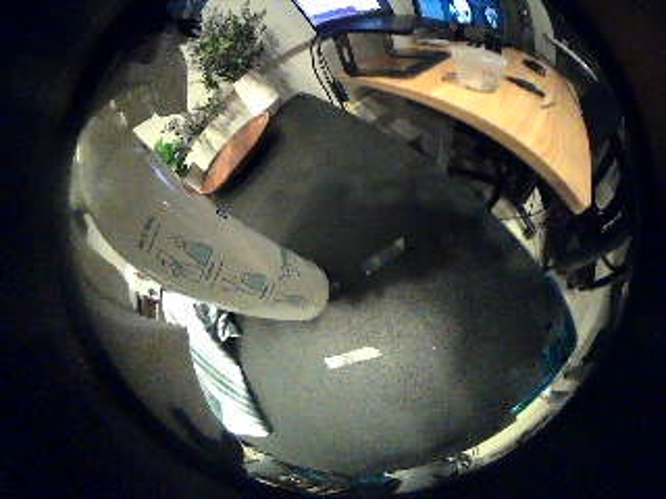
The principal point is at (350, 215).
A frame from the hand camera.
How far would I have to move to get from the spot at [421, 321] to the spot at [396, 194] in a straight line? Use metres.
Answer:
0.117 m
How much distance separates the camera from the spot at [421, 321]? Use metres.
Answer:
0.099 m
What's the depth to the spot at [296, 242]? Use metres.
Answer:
0.169 m
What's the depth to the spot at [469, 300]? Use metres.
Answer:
0.093 m
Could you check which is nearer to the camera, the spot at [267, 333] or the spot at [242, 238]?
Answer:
the spot at [242, 238]
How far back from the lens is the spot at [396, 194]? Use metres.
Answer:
0.155 m
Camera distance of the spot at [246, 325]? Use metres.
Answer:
0.140 m
